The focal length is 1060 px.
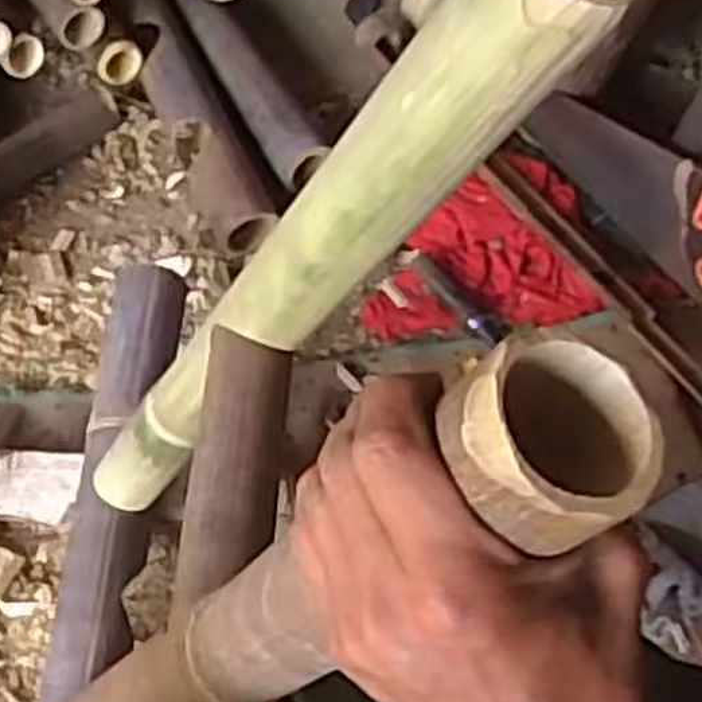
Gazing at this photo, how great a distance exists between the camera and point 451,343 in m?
1.123

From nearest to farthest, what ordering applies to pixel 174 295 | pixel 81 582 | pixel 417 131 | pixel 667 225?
1. pixel 417 131
2. pixel 81 582
3. pixel 174 295
4. pixel 667 225

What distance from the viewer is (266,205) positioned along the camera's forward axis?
3.793 ft

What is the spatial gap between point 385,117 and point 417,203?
4.8cm

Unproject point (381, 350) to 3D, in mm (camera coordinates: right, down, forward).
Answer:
(29, 0, 1114)

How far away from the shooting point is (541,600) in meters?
0.315

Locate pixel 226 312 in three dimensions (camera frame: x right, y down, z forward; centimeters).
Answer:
(-7.7, -2.4, 65.0)

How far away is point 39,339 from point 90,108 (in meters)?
0.330

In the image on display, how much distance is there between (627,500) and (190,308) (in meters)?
0.908

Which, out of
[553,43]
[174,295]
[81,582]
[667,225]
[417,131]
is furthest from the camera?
[667,225]

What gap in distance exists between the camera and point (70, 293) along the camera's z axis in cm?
116.3

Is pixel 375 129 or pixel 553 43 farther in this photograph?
pixel 375 129

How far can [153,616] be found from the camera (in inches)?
37.19

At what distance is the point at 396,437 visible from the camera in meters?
0.314

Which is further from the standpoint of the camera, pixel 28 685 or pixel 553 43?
pixel 28 685

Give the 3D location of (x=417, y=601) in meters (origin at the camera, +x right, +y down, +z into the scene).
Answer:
(0.018, 0.071, 0.302)

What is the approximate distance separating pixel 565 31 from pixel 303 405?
690 millimetres

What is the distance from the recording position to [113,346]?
960 millimetres

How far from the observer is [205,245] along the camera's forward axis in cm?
118.9

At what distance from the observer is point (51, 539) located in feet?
3.191

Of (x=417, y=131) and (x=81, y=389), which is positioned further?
(x=81, y=389)

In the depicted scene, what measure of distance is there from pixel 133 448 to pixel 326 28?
0.800 m

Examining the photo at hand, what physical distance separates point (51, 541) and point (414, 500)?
743 mm
